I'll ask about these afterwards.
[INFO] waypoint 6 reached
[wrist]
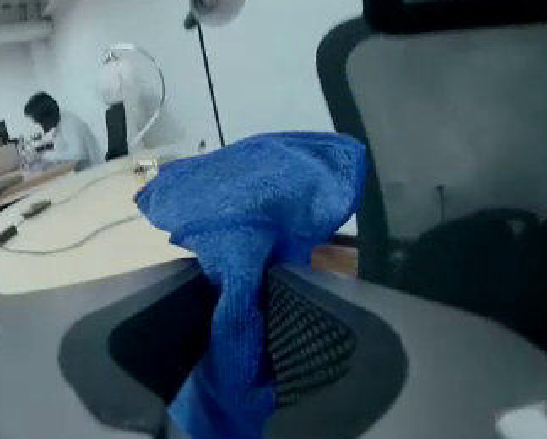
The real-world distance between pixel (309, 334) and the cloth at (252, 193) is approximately 0.053 m.
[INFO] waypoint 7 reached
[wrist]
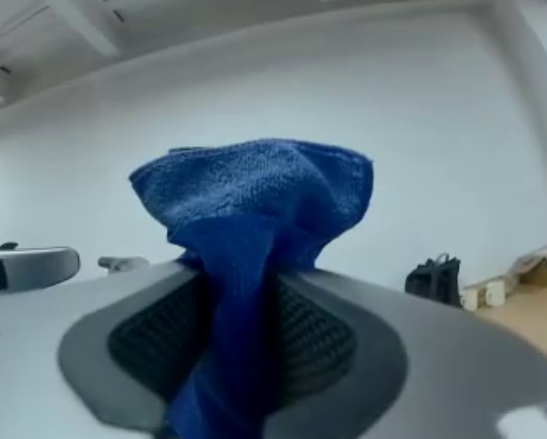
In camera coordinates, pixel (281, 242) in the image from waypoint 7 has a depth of 0.104 m.
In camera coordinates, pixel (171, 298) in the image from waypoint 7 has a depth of 0.082 m.
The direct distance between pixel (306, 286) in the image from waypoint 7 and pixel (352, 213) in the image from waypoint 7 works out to 0.036 m.
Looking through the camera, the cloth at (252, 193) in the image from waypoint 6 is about 0.100 m away.
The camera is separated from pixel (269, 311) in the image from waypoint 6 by 0.111 m.
